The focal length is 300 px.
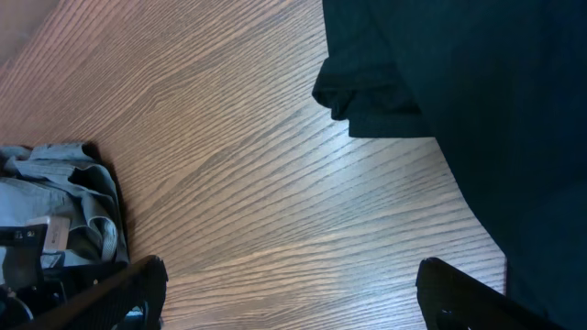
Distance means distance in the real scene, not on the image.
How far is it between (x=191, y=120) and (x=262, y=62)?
10.6 centimetres

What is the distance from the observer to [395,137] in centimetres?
24.9

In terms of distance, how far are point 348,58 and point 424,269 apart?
0.609 ft

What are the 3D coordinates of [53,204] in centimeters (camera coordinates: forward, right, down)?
(36.3, -29.2, 5.1)

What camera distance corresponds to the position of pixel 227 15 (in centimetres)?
28.8

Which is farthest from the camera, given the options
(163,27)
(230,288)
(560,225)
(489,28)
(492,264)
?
(230,288)

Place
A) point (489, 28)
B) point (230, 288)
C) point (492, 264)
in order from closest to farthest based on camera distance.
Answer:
point (489, 28)
point (492, 264)
point (230, 288)

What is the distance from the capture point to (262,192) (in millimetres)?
315

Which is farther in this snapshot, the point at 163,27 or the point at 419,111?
the point at 163,27

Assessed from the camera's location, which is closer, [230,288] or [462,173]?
[462,173]

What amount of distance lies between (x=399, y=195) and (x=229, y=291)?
0.765 feet

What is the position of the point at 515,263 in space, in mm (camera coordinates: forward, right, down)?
(233, 177, 79)

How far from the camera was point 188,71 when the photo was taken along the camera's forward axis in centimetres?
31.6

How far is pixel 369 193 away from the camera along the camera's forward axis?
27.5cm

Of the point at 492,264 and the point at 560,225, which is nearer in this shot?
the point at 560,225

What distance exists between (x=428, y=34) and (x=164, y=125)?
28.1cm

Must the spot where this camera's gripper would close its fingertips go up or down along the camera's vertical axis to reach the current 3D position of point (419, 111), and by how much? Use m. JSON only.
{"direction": "up", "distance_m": 0.075}

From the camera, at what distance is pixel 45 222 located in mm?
324

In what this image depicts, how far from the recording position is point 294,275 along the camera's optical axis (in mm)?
322

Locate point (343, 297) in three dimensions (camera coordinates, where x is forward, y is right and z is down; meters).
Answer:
(0.307, 0.055, 0.139)

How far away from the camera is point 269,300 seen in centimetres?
34.2

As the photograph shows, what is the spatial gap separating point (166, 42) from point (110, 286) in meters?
0.310

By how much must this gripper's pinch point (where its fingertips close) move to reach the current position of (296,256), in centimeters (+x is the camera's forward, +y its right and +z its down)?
(22.1, 0.6, 6.3)

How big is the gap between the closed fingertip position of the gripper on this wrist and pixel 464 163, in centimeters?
19.0

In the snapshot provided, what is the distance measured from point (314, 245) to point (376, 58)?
188mm

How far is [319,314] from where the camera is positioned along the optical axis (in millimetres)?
321

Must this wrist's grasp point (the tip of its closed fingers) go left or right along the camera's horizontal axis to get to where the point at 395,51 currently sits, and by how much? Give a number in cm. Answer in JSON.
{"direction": "right", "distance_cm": 7.4}
